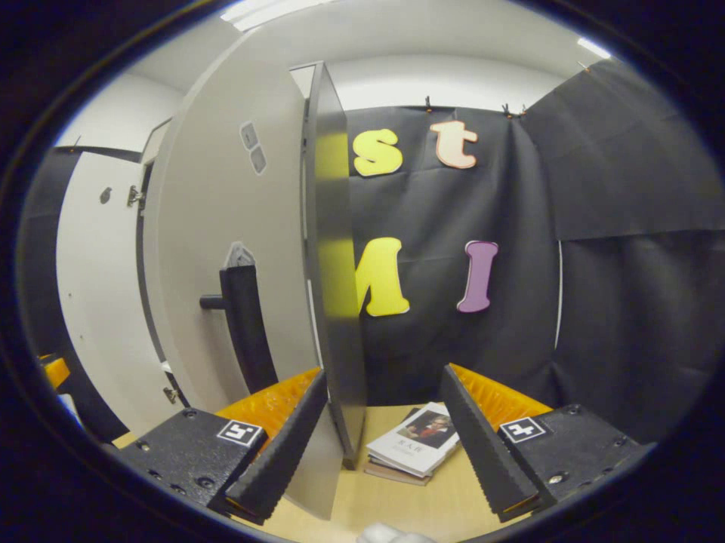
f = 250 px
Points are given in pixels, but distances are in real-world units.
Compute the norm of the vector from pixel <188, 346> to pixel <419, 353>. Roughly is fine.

I'd say 35 in.

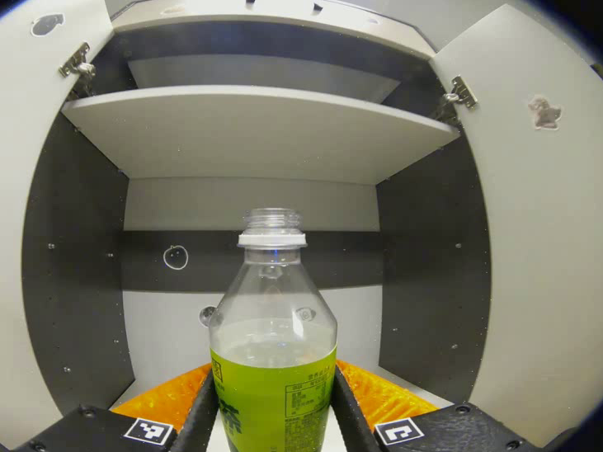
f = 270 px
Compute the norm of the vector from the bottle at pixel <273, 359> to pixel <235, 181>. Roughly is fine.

I'd say 16 in.

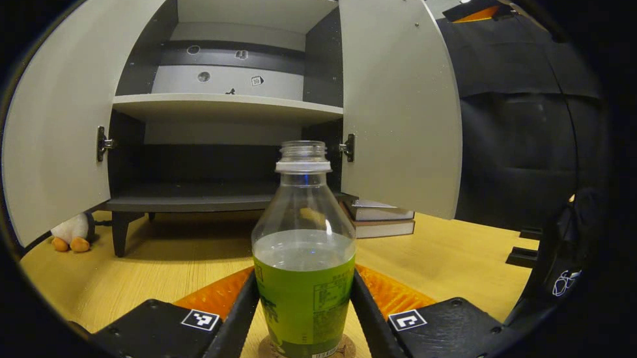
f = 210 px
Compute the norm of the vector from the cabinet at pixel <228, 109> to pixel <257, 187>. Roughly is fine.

I'd say 8 in.

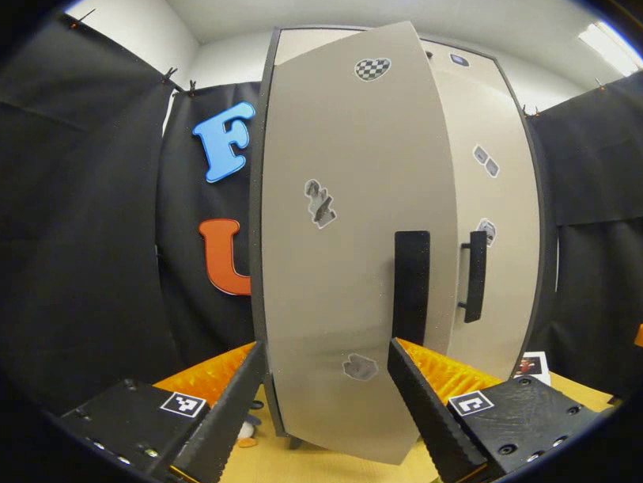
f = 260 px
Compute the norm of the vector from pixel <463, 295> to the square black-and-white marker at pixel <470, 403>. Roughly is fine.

I'd say 9 in.

